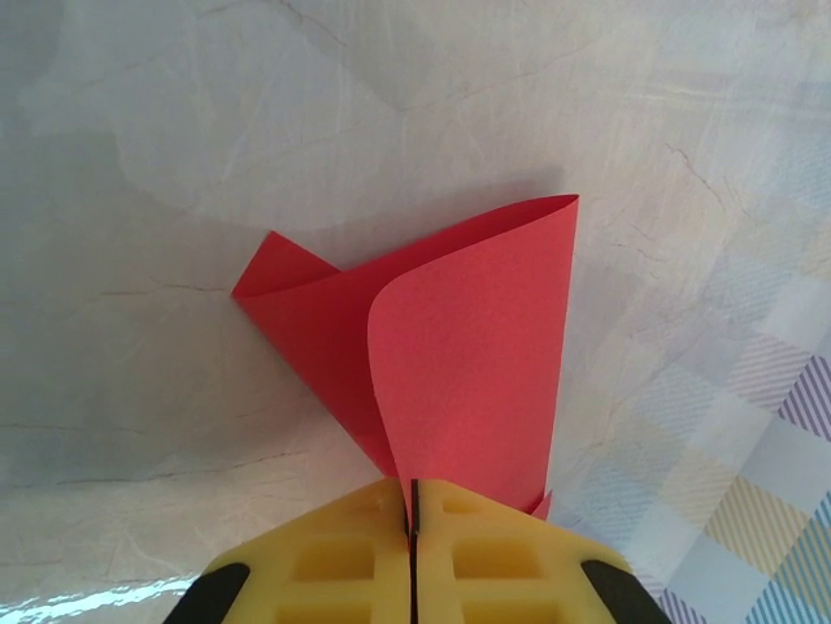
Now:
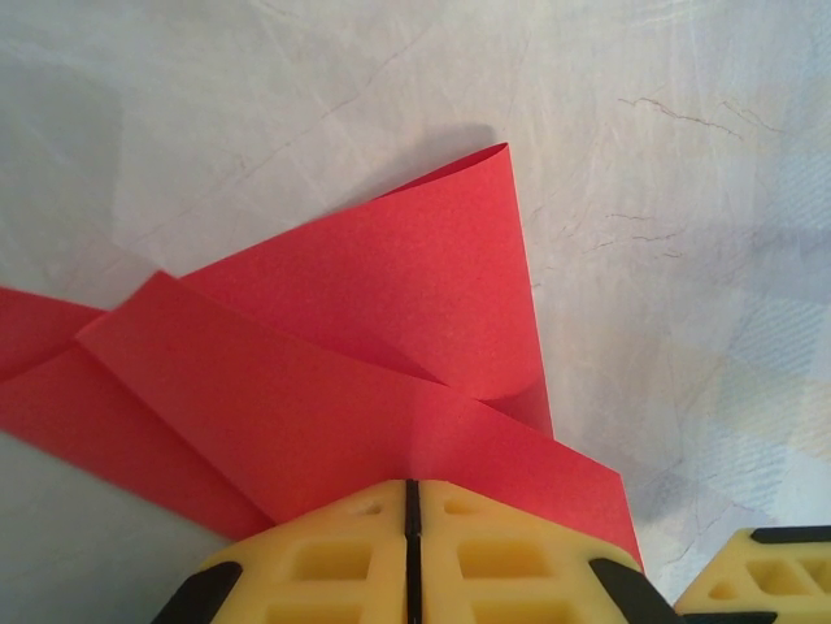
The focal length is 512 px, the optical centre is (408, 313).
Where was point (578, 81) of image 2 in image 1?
[649, 119]
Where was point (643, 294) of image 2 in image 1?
[627, 295]
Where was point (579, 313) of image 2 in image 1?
[587, 289]
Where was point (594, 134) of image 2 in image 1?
[643, 161]
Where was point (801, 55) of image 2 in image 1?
[780, 165]
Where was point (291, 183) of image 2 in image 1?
[482, 113]
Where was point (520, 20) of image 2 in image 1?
[634, 62]
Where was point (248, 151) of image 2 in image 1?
[471, 81]
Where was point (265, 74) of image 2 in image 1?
[499, 36]
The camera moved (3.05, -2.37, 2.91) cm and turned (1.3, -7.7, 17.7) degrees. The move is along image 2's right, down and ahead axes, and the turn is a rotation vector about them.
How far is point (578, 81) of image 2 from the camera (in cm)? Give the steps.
Match in image 1: (649, 119)
Lens distortion: small
Corrected for the turn = (649, 119) rotated by (-1.3, 7.7, -17.7) degrees = (660, 41)
Shift in x = 660 - 578 = 82 px
Pixels from centre = 660 - 408 = 252 px
Depth = (focal length × move right - pixels from centre × move ahead) / shift = (512 × 3.05 - 252 × 2.91) / 82 = (1561.6 - 733.32) / 82 = 828.28 / 82 = 10.1 cm
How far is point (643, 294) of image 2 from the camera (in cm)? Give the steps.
Match in image 1: (627, 295)
Lens distortion: small
Corrected for the turn = (627, 295) rotated by (-1.3, 7.7, -17.7) degrees = (697, 224)
Shift in y = 224 - 294 = -70 px
Pixels from centre = 224 - 313 = -89 px
Depth = (focal length × move down - pixels from centre × move ahead) / shift = (512 × (-2.37) - (-89) × 2.91) / (-70) = (-1213.44 - (-258.99)) / (-70) = -954.45 / (-70) = 13.6 cm
